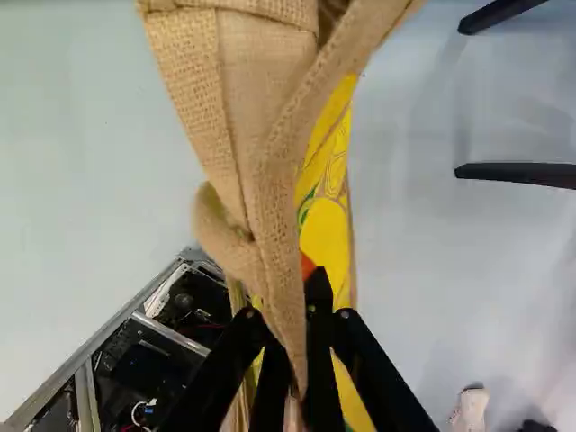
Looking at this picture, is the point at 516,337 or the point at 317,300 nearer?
the point at 317,300

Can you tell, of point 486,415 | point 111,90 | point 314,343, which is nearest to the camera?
point 314,343

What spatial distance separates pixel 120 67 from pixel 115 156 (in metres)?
0.225

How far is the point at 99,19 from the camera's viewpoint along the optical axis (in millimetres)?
487

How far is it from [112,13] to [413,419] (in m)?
0.857

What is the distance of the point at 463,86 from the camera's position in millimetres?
552

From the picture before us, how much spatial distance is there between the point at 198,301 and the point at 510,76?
40.48 inches

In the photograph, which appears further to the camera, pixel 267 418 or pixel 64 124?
pixel 64 124

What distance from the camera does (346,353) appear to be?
0.391 feet

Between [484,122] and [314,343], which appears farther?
[484,122]

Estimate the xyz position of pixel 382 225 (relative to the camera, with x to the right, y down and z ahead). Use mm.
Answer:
(271, 3, 671)

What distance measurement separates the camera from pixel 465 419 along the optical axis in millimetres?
904

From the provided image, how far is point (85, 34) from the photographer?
496 millimetres

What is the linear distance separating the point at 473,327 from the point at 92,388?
3.625 feet

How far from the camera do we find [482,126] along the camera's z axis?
58.3cm

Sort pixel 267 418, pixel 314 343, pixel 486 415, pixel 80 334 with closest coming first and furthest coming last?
pixel 267 418
pixel 314 343
pixel 80 334
pixel 486 415

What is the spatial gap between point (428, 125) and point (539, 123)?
1.081ft

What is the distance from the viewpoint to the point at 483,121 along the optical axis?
579 mm

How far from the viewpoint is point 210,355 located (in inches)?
4.04

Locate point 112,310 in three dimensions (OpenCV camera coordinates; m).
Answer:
(-0.663, 0.311, 0.763)

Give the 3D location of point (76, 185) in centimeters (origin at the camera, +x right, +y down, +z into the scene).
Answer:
(-64.6, -11.4, 61.6)

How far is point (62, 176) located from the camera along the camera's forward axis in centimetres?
60.6

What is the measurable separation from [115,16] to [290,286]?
78.6cm
